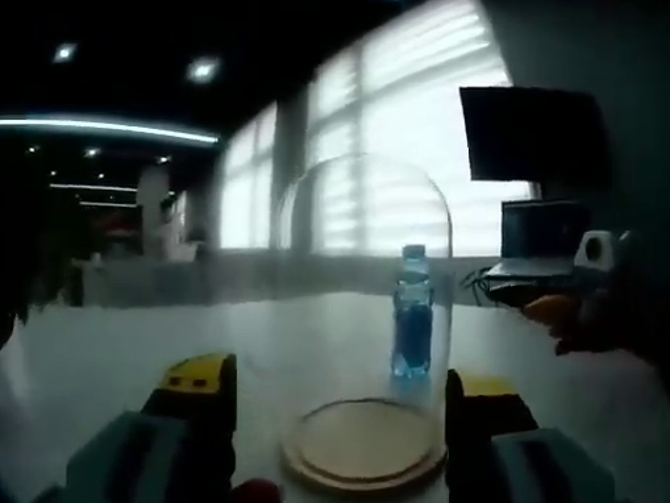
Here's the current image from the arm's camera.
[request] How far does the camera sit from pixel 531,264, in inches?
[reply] 30.8 inches.
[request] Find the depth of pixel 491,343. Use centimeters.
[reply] 50.2 centimeters.
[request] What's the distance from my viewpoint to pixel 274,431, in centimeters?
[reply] 25.9 centimeters.
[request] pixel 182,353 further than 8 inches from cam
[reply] Yes.
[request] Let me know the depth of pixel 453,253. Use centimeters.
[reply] 141.8 centimeters.
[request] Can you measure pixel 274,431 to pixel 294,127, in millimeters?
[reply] 2849 millimeters.
